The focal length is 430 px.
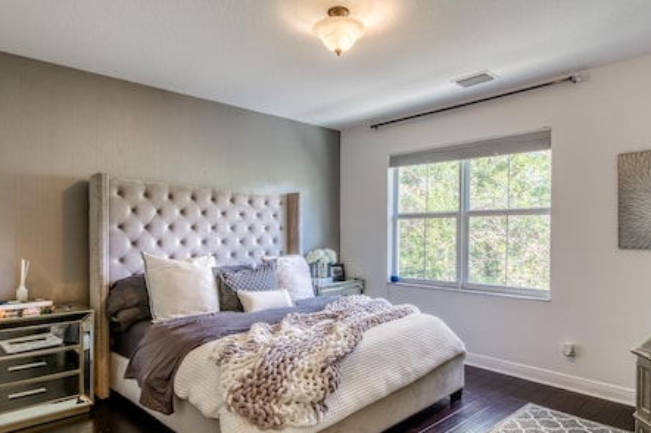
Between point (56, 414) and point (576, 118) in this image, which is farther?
point (576, 118)

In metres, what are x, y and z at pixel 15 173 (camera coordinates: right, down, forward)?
(-2.25, -0.31, 3.06)

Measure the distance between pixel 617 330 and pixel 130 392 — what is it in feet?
12.0

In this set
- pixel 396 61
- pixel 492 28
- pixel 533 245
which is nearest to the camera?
pixel 492 28

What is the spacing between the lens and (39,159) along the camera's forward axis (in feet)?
10.4

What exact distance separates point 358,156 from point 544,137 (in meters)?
2.10

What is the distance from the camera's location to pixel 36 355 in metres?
2.78

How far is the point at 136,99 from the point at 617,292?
420cm

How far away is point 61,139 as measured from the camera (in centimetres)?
328

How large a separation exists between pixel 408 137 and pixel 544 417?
2.94 metres

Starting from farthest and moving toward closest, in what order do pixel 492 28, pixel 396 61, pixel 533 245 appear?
pixel 533 245
pixel 396 61
pixel 492 28

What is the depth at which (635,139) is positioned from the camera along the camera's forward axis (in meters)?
3.24

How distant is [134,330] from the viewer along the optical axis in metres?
2.99

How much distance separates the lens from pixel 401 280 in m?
4.80

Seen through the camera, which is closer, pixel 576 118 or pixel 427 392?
pixel 427 392

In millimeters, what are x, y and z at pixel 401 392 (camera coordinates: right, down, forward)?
(483, 1128, 2668)

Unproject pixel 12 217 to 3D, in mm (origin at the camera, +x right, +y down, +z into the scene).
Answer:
(-2266, 10, 3037)

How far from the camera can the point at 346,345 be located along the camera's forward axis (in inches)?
90.5

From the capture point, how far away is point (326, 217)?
5.23 metres

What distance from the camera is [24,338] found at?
2.75 metres

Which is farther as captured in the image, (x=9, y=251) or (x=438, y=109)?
(x=438, y=109)

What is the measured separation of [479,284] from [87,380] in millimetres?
3479

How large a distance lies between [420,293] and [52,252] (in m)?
3.43
